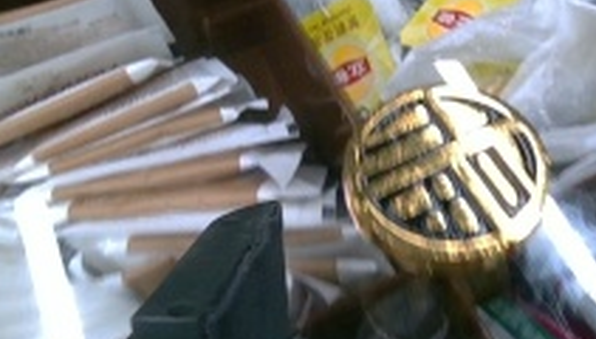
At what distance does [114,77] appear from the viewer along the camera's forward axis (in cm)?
17.3

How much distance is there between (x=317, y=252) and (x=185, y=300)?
0.185 feet

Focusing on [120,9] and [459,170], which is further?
[120,9]

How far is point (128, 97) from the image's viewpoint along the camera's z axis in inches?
6.93

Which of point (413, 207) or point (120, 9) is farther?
point (120, 9)

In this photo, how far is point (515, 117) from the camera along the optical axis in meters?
0.096

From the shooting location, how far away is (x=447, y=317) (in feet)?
0.387

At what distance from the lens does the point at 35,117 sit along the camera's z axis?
172 mm

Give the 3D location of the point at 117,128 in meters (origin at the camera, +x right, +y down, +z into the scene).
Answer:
(-0.046, -0.010, 0.172)

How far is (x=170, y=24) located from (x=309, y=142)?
0.236ft

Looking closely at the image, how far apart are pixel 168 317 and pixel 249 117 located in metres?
0.115

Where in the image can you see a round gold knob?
[444,182]

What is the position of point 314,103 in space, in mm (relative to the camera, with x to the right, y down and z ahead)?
(5, -17, 160)

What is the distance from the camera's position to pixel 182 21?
0.207 metres

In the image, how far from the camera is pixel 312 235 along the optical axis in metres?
0.127

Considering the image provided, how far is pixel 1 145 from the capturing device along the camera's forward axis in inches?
6.82

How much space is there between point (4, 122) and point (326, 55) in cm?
8.4

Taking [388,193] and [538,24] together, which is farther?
[538,24]
